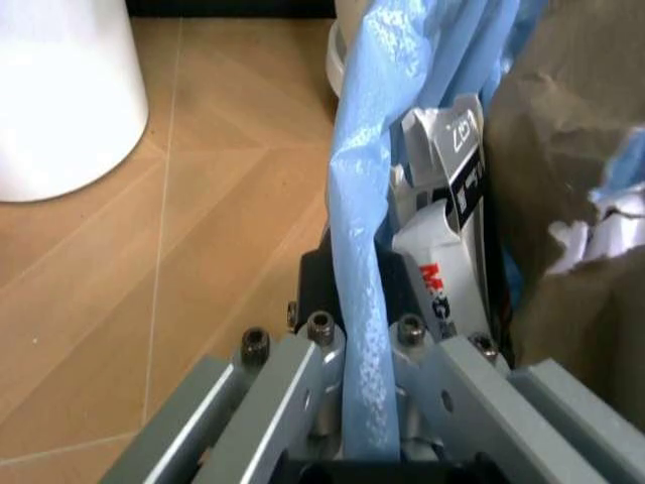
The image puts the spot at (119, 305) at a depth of 50 cm.
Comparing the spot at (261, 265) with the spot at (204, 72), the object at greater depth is the spot at (204, 72).
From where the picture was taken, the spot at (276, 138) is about 72 cm away.
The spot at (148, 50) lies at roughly 82 cm from the camera.
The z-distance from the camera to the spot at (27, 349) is 45 cm.
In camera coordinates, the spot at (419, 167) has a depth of 12 cm.
